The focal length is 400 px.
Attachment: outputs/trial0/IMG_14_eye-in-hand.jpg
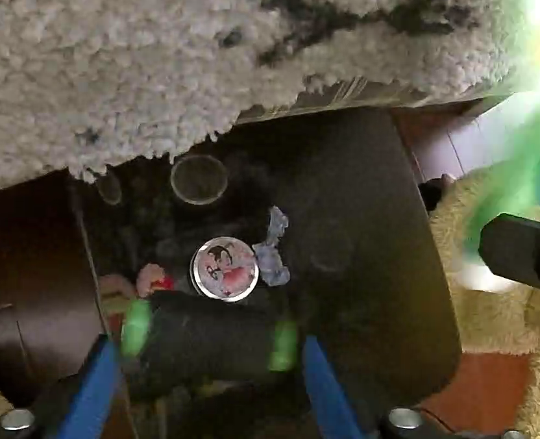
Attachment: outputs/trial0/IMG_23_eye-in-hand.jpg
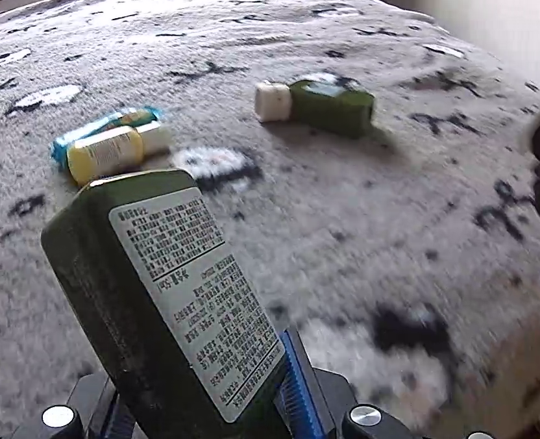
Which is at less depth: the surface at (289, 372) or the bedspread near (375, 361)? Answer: surface at (289, 372)
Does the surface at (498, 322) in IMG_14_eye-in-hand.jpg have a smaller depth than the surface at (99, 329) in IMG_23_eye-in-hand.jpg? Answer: no
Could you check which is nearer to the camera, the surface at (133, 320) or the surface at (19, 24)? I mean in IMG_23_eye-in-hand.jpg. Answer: surface at (133, 320)
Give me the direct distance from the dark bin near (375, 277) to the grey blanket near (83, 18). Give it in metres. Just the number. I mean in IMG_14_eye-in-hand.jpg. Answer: 0.190
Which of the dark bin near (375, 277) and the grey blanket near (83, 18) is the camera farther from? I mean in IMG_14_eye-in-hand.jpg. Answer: dark bin
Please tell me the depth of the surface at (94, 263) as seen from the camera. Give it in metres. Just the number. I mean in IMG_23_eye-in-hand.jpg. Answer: 0.072
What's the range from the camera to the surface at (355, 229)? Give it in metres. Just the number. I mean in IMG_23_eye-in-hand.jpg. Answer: 0.250
